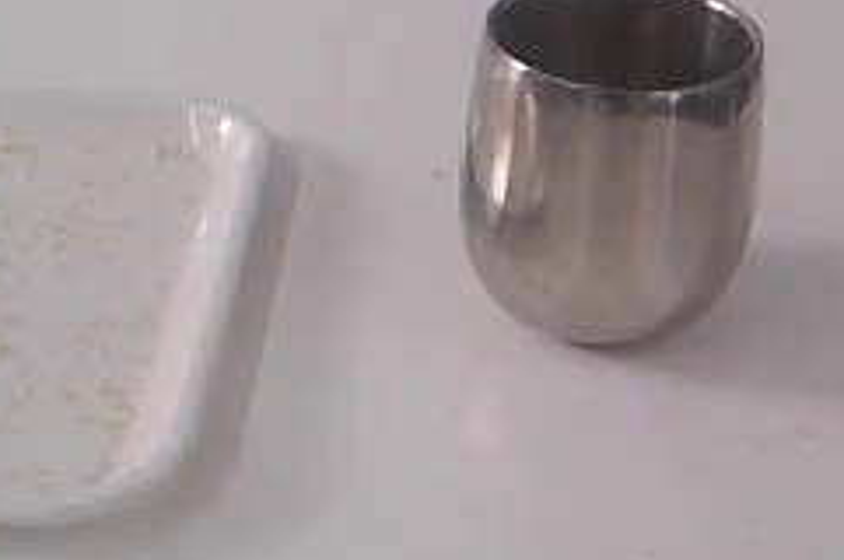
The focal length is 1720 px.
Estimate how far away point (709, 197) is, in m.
0.419
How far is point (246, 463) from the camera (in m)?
0.407
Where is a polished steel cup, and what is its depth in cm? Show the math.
Pixel: (649, 54)
Edges: (466, 146), (755, 175)
Size in pixels = √((755 − 466)² + (175 − 146)²) = 290 px
True size ≈ 7.2 cm
Depth = focal length × true size ÷ size in pixels = 1720 × 7.2 ÷ 290 = 42.7 cm
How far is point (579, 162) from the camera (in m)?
0.408
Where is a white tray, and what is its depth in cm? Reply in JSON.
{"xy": [43, 404], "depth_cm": 42.0}
